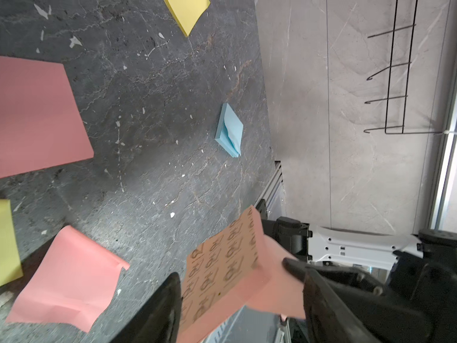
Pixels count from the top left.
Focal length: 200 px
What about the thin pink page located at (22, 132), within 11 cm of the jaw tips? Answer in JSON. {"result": false}
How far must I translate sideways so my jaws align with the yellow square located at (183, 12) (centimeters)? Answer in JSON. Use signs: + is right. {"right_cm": -8.6}
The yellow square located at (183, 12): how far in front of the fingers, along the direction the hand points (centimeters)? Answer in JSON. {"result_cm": 28.9}
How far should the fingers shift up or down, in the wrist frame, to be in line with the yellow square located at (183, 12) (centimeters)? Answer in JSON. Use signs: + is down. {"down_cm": -14.8}
